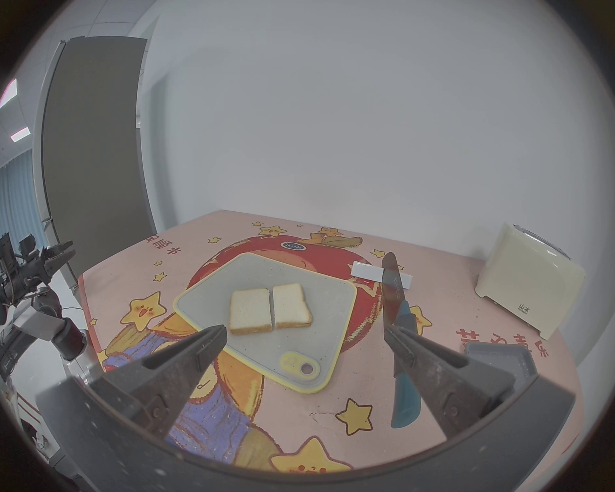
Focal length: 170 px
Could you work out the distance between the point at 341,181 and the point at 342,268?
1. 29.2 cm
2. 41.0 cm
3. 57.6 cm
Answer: 1. 29.2 cm
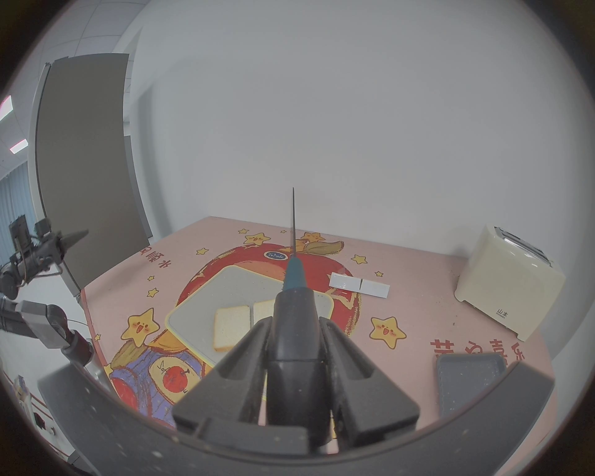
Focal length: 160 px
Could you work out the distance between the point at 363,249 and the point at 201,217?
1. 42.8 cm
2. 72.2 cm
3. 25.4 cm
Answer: 2. 72.2 cm
